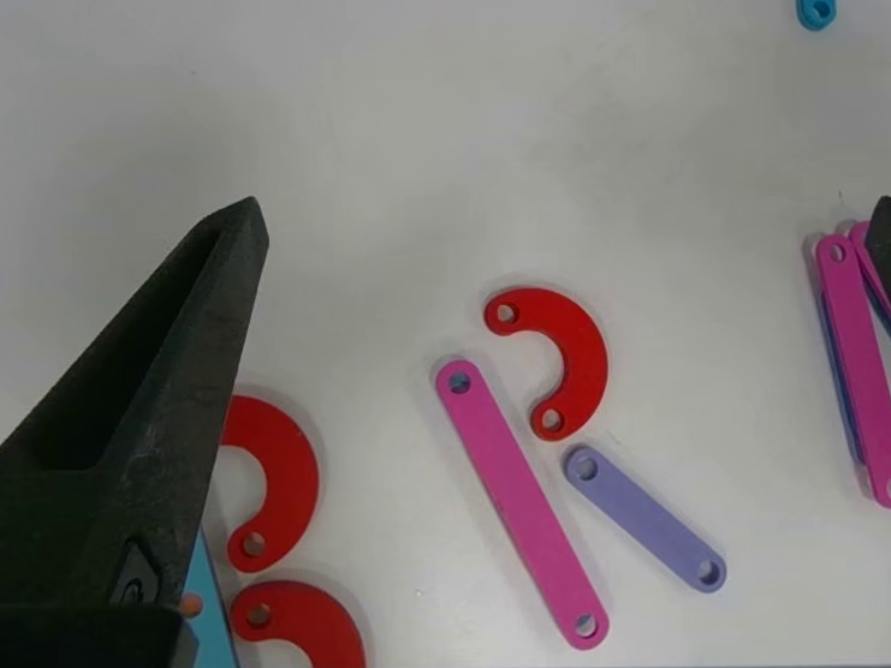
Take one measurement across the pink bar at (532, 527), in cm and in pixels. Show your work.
Actual size ~ 13.2 cm
Edge pixels: (448, 363), (594, 645)
Size in pixels = sqrt((594 - 448)**2 + (645 - 363)**2) = 318 px
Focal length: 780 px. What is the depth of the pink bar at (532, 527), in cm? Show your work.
Distance from the camera = focal length * actual size / size in pixels = 780 * 13.2 / 318 = 32.4 cm
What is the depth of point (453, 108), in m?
0.365
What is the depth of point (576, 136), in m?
0.373
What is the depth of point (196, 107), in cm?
34.4
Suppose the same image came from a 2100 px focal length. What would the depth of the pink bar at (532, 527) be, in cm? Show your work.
Distance from the camera = focal length * actual size / size in pixels = 2100 * 13.2 / 318 = 87.2 cm
